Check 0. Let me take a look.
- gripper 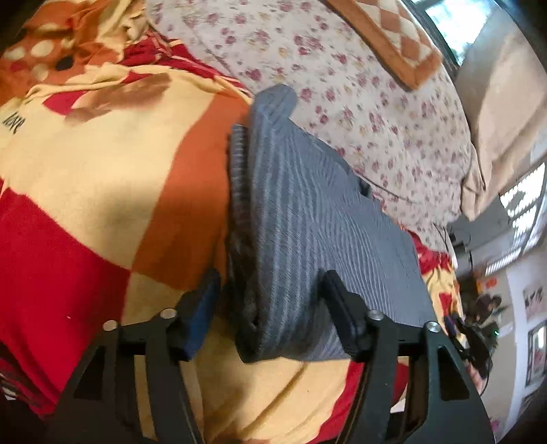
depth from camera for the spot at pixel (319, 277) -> 11.4 cm.
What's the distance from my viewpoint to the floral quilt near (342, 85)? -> 38.5 cm.
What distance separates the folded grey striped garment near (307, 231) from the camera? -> 12.5 cm.
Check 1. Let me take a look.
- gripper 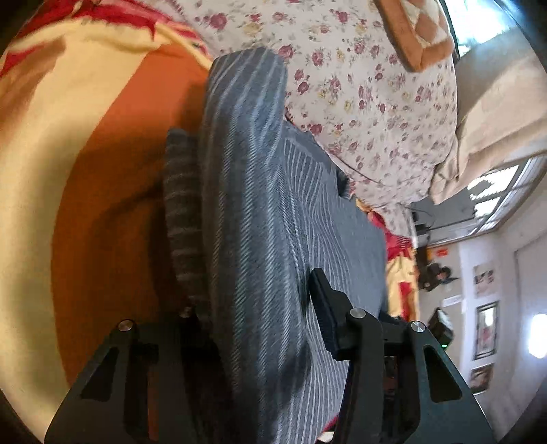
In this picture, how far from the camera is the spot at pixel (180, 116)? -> 13.4 cm.
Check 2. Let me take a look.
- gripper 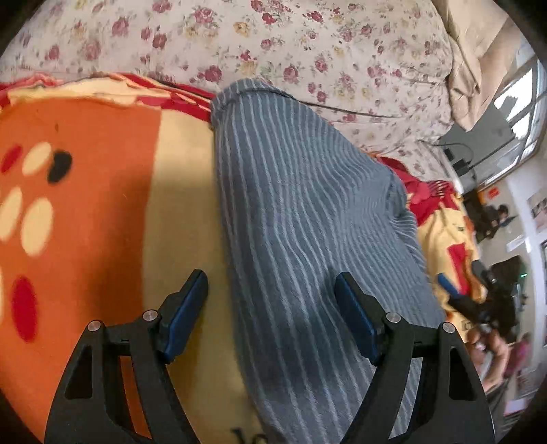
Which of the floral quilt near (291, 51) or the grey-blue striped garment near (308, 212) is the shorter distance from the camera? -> The grey-blue striped garment.
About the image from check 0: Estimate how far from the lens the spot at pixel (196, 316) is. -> 7.6 cm.
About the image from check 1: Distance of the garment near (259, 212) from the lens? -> 7.9 cm.
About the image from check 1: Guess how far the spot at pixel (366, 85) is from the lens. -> 34.0 cm.
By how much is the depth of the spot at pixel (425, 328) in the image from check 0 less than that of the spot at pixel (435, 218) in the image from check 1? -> 94.9 cm.
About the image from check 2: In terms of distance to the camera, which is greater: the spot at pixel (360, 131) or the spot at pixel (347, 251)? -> The spot at pixel (360, 131).
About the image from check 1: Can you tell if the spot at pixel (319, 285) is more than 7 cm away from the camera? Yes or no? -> Yes.
